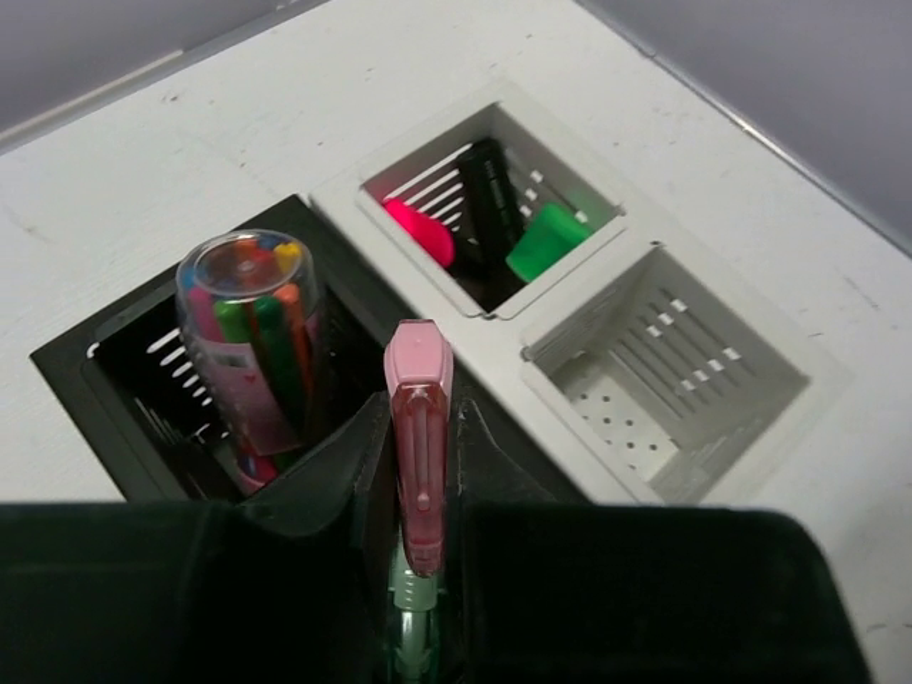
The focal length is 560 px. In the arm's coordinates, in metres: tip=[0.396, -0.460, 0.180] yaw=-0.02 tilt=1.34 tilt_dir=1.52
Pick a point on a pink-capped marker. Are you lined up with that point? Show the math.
Pink-capped marker: at (419, 355)
Going straight down, the gripper lands at: (425, 410)
Offset right in the image ~ -0.004 m
Offset up in the image ~ 0.002 m
Image right, in the arm's axes = (cos(yaw), sin(yaw)) = (cos(-0.02), sin(-0.02)) = (1.000, -0.020)
Image up, in the arm's axes = (-sin(yaw), cos(yaw)) = (0.020, 1.000)
Move = offset right * image right + offset up * image up = -0.004 * (1.000, -0.020) + 0.002 * (0.020, 1.000) = (-0.004, 0.002) m
Target = tip + move = (0.396, -0.460) + (-0.004, 0.002) = (0.392, -0.458) m
Length of the move = sqrt((-0.004)**2 + 0.002**2) = 0.004 m
Lined up (within 0.02 m)? 0.004 < 0.02, so yes
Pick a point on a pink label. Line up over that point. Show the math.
Pink label: at (232, 369)
Going straight down, the gripper lands at: (425, 410)
Offset right in the image ~ -0.060 m
Offset up in the image ~ 0.021 m
Image right, in the arm's axes = (cos(yaw), sin(yaw)) = (cos(-0.02), sin(-0.02)) = (1.000, -0.020)
Image up, in the arm's axes = (-sin(yaw), cos(yaw)) = (0.020, 1.000)
Move = offset right * image right + offset up * image up = -0.060 * (1.000, -0.020) + 0.021 * (0.020, 1.000) = (-0.060, 0.022) m
Target = tip + move = (0.396, -0.460) + (-0.060, 0.022) = (0.336, -0.438) m
Length of the move = sqrt((-0.060)**2 + 0.022**2) = 0.064 m
Lined up before moving (within 0.02 m)? 0.064 >= 0.02, so no
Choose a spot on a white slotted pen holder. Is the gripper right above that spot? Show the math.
White slotted pen holder: at (641, 362)
Going straight down, the gripper lands at: (425, 410)
Offset right in the image ~ 0.114 m
Offset up in the image ~ 0.064 m
Image right, in the arm's axes = (cos(yaw), sin(yaw)) = (cos(-0.02), sin(-0.02)) = (1.000, -0.020)
Image up, in the arm's axes = (-sin(yaw), cos(yaw)) = (0.020, 1.000)
Move = offset right * image right + offset up * image up = 0.114 * (1.000, -0.020) + 0.064 * (0.020, 1.000) = (0.115, 0.062) m
Target = tip + move = (0.396, -0.460) + (0.115, 0.062) = (0.511, -0.398) m
Length of the move = sqrt(0.115**2 + 0.062**2) = 0.131 m
Lined up (within 0.02 m)? 0.131 >= 0.02, so no
